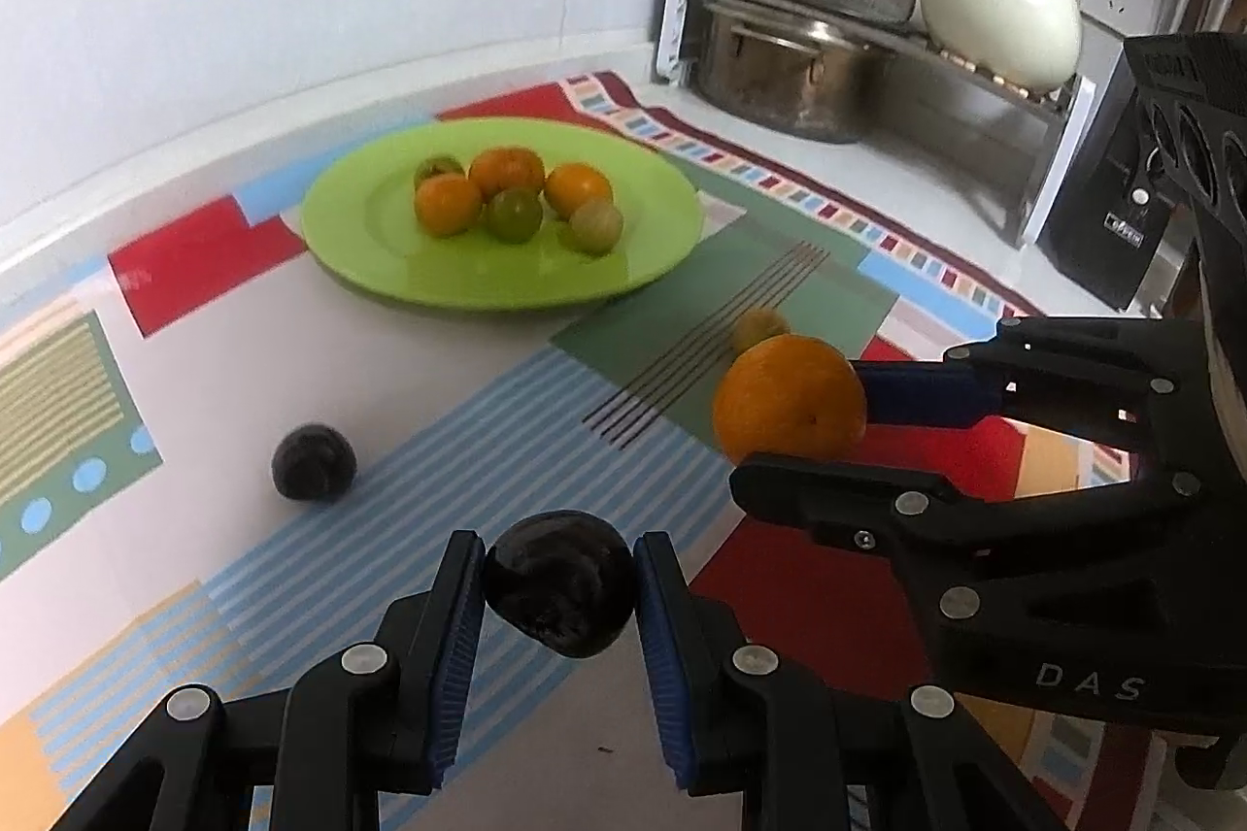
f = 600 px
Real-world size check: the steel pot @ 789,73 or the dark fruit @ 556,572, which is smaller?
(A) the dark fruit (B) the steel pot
A
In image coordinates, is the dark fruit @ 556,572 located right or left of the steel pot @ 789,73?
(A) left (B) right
A
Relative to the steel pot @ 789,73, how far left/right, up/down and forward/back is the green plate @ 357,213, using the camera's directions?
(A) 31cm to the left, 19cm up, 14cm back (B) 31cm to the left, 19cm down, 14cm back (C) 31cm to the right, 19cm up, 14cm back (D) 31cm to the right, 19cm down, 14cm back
B
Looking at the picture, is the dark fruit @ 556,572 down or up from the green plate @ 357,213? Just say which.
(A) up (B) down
B
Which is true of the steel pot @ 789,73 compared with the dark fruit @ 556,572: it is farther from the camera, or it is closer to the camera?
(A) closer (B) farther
B
